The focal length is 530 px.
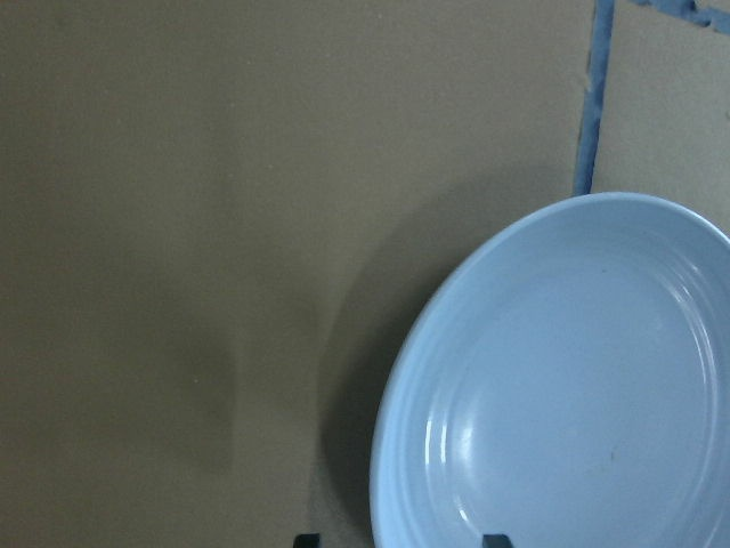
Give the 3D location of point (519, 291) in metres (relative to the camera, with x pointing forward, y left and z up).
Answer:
(0.213, -0.062, -0.006)

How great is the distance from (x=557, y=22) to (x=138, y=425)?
0.22 m

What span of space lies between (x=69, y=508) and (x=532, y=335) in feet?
0.59

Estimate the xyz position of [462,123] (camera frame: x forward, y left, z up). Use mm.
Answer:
(206, -38, 60)

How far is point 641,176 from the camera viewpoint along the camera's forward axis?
0.773ft

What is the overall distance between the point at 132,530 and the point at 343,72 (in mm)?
173

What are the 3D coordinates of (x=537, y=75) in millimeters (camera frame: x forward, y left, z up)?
(216, -70, 82)

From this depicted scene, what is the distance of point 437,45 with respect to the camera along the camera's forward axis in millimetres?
201

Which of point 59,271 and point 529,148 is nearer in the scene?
point 59,271

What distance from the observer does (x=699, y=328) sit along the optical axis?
245mm

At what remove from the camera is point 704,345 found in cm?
24.7

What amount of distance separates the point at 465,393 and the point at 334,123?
0.12 meters

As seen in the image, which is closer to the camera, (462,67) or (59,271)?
(59,271)

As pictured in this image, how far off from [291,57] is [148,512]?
162mm

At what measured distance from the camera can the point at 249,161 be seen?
0.18 metres

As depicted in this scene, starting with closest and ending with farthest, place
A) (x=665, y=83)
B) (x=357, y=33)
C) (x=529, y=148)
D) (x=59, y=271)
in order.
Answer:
(x=59, y=271), (x=357, y=33), (x=529, y=148), (x=665, y=83)

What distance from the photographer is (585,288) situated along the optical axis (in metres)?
0.23

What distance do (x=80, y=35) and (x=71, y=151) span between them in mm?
36

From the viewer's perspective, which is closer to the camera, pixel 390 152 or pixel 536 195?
pixel 390 152

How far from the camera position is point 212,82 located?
17.7 centimetres

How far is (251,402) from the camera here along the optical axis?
187 millimetres

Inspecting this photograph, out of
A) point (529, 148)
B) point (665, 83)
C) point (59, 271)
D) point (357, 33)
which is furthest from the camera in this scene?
point (665, 83)

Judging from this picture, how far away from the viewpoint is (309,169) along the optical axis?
18.9cm
